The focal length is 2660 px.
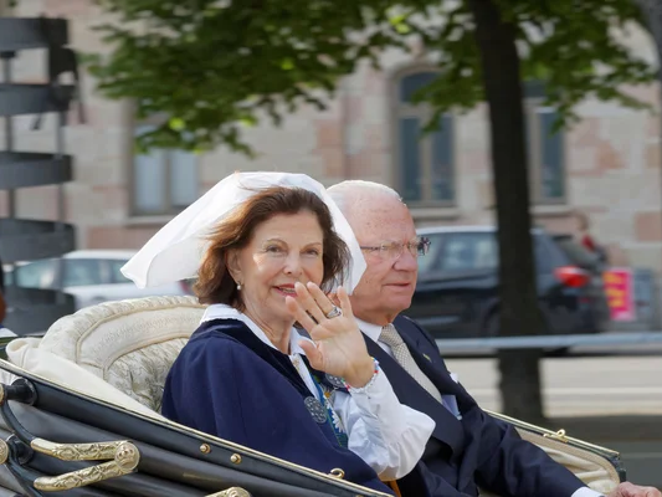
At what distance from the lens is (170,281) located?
20.4ft

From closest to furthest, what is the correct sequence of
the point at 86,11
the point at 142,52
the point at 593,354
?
the point at 142,52 < the point at 593,354 < the point at 86,11

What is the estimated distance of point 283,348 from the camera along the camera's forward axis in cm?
618

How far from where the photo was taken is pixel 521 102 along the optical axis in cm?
1650

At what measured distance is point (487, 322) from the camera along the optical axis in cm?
2872

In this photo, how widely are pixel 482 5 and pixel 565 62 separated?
113 cm

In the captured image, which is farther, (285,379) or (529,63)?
(529,63)

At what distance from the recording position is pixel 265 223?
239 inches

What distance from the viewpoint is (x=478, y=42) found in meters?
16.0

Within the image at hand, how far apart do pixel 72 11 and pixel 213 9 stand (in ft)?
63.5

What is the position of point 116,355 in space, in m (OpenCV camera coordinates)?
(-0.50, 0.25, 6.21)

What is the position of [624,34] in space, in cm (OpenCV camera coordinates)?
(189, -138, 1718)

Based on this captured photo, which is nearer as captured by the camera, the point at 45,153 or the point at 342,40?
the point at 45,153

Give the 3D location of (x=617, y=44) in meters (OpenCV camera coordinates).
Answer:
(1.81, -1.29, 16.83)

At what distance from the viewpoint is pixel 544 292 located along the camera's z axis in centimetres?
2853

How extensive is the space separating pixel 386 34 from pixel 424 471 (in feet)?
35.9

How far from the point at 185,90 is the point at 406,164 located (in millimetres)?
21767

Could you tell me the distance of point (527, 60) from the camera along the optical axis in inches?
666

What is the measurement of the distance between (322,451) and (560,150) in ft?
104

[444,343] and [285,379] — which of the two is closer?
[285,379]

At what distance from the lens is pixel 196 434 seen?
530 cm

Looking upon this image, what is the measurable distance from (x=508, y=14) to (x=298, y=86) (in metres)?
2.02

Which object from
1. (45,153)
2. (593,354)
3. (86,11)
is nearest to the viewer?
(45,153)
